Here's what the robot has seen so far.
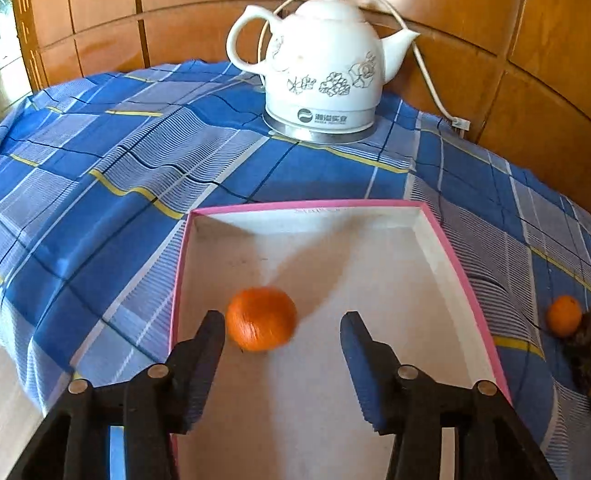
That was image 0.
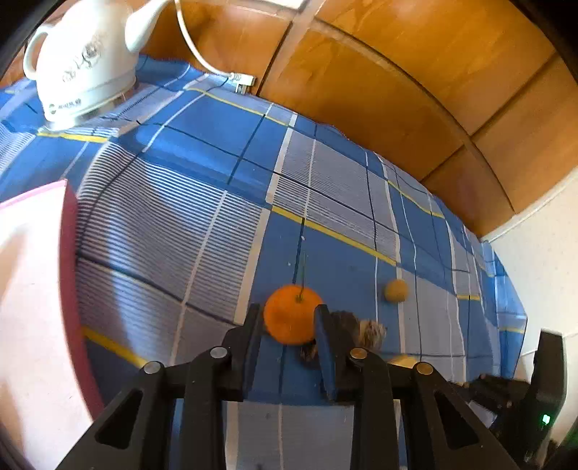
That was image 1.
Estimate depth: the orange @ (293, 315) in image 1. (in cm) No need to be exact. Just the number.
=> 13
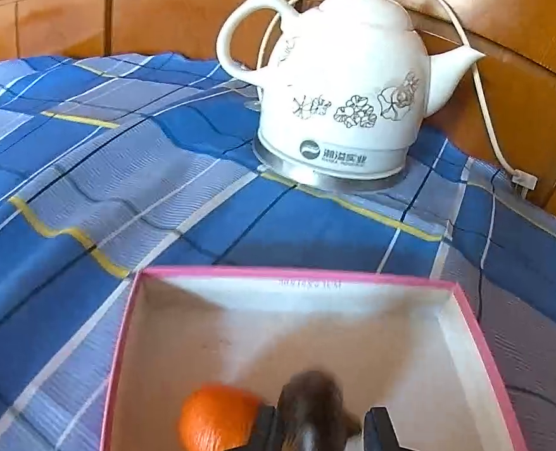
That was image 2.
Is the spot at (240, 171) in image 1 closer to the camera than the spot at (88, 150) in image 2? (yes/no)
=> yes
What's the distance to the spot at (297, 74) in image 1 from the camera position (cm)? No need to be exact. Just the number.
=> 27
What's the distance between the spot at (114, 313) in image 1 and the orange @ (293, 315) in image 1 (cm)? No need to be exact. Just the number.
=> 11
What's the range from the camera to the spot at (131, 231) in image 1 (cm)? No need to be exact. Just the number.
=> 12
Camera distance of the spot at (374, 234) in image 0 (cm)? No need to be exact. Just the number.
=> 22
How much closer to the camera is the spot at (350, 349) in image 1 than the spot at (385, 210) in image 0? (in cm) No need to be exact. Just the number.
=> 13
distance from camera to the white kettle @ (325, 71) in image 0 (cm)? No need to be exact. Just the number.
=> 26
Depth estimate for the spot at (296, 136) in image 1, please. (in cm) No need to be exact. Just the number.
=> 27
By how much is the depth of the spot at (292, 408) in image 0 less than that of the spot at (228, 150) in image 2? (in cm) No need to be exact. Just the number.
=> 23
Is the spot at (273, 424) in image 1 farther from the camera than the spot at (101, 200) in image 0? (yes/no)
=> no
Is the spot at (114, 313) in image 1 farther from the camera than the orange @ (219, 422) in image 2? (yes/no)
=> no
